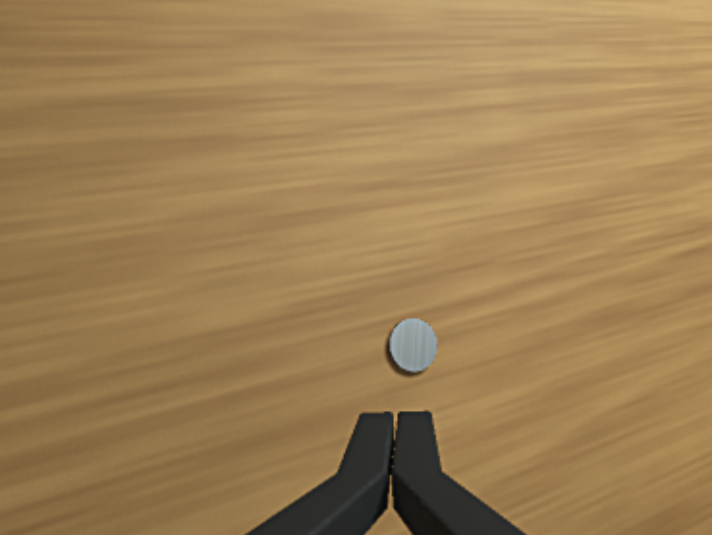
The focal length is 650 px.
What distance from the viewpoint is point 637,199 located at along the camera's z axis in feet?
0.906

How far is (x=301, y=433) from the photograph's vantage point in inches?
8.28

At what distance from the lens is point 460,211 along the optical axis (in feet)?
0.800

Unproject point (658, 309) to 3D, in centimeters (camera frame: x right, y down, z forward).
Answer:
(12.9, 1.8, 26.9)

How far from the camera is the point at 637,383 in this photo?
10.15 inches

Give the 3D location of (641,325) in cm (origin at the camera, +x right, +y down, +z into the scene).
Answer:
(11.9, 2.4, 26.4)

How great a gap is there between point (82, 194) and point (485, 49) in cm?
16.3

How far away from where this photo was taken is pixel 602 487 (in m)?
0.244

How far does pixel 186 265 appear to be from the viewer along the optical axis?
0.207m

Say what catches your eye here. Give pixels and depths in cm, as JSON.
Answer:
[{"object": "coin", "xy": [411, 344], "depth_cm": 22.6}]

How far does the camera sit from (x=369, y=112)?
0.781 feet

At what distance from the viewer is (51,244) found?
0.643 ft
